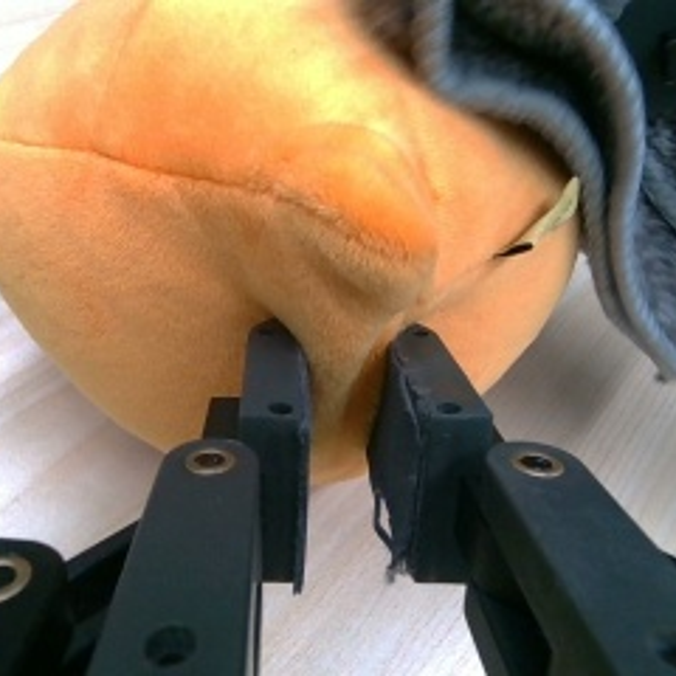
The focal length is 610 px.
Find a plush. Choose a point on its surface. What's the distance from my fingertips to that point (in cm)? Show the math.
Where the fingertips would meet: at (336, 378), depth ≈ 11.4 cm
Plush: at (212, 173), depth ≈ 10.3 cm
Ahead = object depth - fingertip depth = 10.3 - 11.4 = -1.1 cm
Right of the fingertips ≈ -2.2 cm
Down from the fingertips ≈ -3.5 cm
Straight-line distance = √(ahead² + right² + down²) = √((-1.1)² + (-2.2)² + (-3.5)²) = 4.3 cm
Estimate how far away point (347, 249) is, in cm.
9.0
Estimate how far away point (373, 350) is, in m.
0.094
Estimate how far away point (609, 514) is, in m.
0.062
